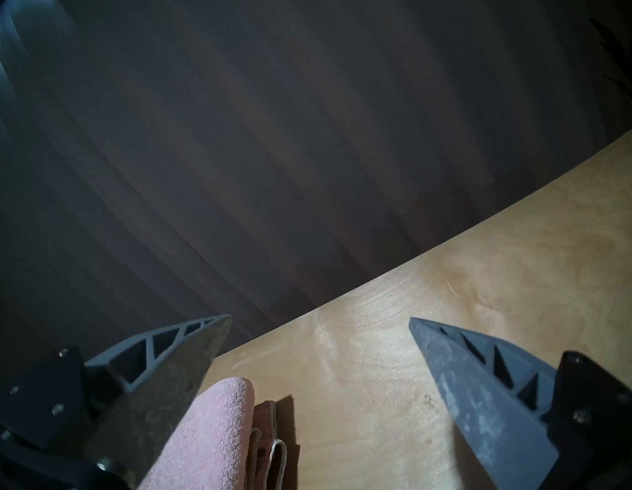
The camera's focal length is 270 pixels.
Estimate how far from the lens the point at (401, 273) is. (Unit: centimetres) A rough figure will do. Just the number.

36

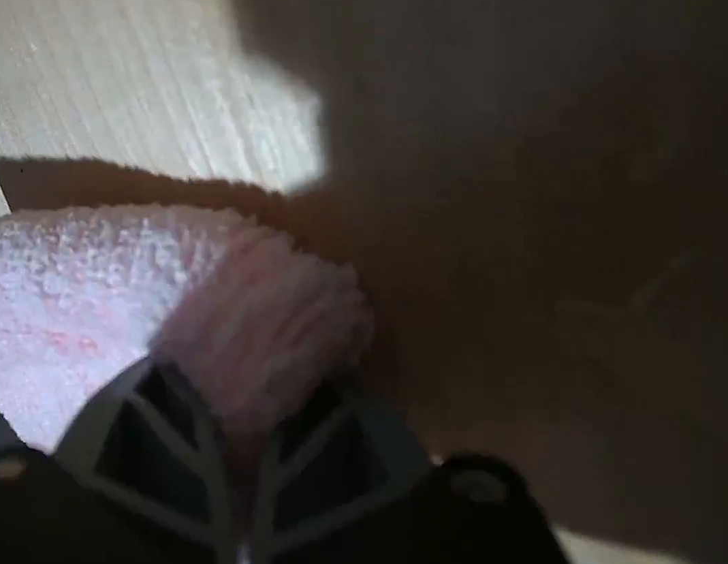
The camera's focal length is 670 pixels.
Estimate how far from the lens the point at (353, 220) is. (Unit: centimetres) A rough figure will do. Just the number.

9

